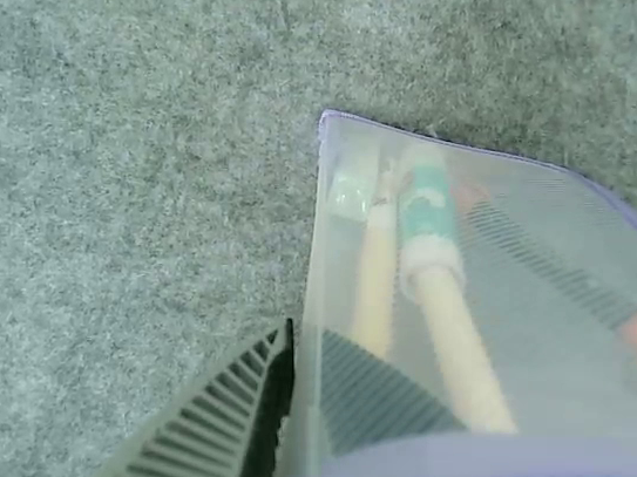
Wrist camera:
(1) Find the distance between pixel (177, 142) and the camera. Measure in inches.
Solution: 9 inches.
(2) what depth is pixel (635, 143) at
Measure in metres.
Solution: Around 0.26 metres.
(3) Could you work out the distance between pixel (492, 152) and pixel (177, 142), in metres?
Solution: It comes to 0.15 metres.
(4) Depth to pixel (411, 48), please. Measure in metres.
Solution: About 0.24 metres from the camera.
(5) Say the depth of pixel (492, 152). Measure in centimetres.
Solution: Depth: 25 centimetres.
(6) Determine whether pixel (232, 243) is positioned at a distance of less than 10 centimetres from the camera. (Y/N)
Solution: N
